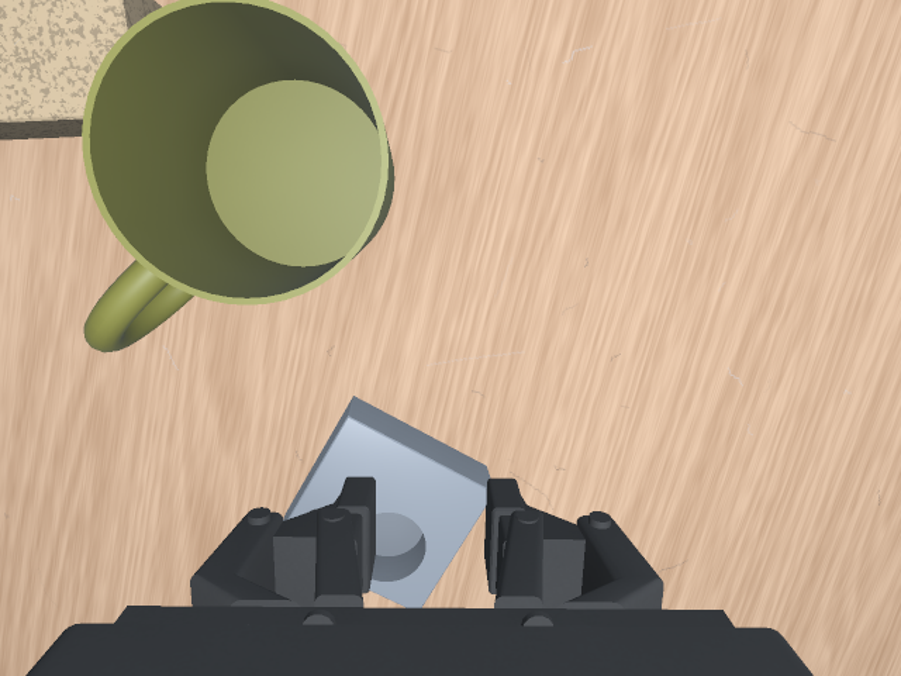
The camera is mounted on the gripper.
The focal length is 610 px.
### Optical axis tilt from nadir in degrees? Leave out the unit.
13

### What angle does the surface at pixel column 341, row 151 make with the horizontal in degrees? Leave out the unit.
0

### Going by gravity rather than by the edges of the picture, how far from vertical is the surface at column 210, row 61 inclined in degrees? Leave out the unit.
0

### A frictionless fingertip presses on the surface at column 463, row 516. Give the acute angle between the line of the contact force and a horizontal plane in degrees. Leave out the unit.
90

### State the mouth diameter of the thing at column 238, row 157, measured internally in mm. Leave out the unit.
67

